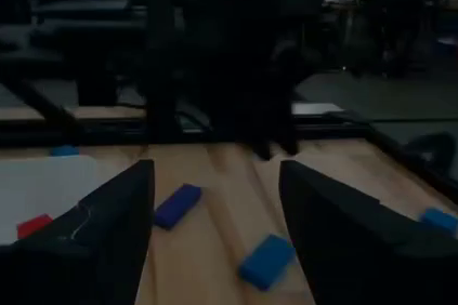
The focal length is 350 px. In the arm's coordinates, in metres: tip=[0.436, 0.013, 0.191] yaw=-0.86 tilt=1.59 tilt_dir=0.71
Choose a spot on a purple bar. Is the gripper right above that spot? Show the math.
Purple bar: at (178, 206)
Spot straight below the gripper: below the picture
Error right in the picture ≈ -0.017 m
Error up in the picture ≈ 0.253 m
Picture right, in the arm's axes = (cos(yaw), sin(yaw)) = (cos(-0.86), sin(-0.86)) = (0.652, -0.758)
Picture up, in the arm's axes = (-sin(yaw), cos(yaw)) = (0.758, 0.652)
Move = error right × picture right + error up × picture up = -0.017 × (0.652, -0.758) + 0.253 × (0.758, 0.652) = (0.181, 0.178) m
Goal = tip + move = (0.436, 0.013) + (0.181, 0.178) = (0.617, 0.191) m
Distance to move = √(0.181² + 0.178²) = 0.254 m
Lined up (within 0.02 m)? 0.254 ≥ 0.02, so no
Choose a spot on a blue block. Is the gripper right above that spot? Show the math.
Blue block: at (266, 260)
Spot straight below the gripper: below the picture
Error right in the picture ≈ 0.068 m
Error up in the picture ≈ 0.170 m
Picture right, in the arm's axes = (cos(yaw), sin(yaw)) = (cos(-0.86), sin(-0.86)) = (0.652, -0.758)
Picture up, in the arm's axes = (-sin(yaw), cos(yaw)) = (0.758, 0.652)
Move = error right × picture right + error up × picture up = 0.068 × (0.652, -0.758) + 0.170 × (0.758, 0.652) = (0.173, 0.059) m
Goal = tip + move = (0.436, 0.013) + (0.173, 0.059) = (0.609, 0.072) m
Distance to move = √(0.173² + 0.059²) = 0.183 m
Lined up (within 0.02 m)? 0.183 ≥ 0.02, so no
